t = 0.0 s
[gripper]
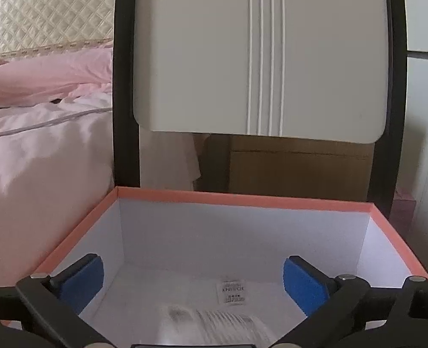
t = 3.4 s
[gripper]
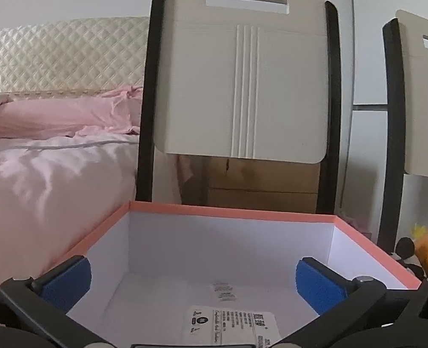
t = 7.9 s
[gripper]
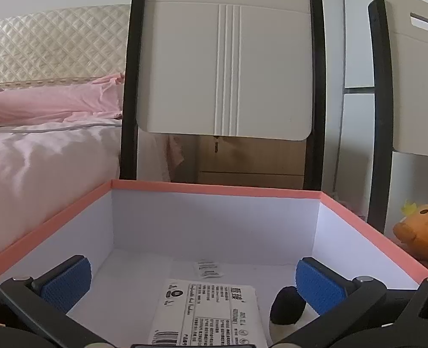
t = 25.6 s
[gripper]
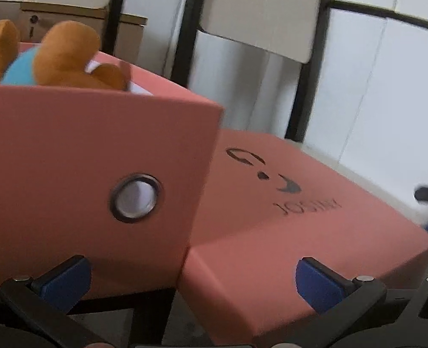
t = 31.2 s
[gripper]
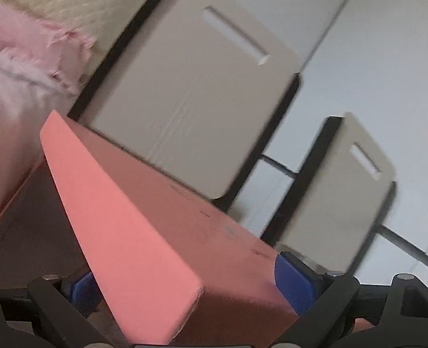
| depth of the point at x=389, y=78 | 104.3 cm |
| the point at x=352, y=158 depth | 70.0 cm |
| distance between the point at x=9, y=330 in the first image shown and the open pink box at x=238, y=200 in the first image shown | 29.1 cm |
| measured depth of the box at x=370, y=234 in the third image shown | 28.4 cm |
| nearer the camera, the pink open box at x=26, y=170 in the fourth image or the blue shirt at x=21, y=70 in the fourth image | the pink open box |
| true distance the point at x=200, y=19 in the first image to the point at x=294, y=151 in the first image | 55.2 cm |
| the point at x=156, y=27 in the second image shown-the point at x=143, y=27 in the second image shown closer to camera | the point at x=156, y=27 in the second image shown |
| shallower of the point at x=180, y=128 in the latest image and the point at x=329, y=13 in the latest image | the point at x=180, y=128 in the latest image |
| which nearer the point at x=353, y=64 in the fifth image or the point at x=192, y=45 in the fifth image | the point at x=192, y=45 in the fifth image |
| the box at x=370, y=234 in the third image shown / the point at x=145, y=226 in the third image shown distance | 29.3 cm |
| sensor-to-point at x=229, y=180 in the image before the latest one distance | 28.6 cm |
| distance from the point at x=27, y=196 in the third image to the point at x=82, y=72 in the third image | 109.4 cm |
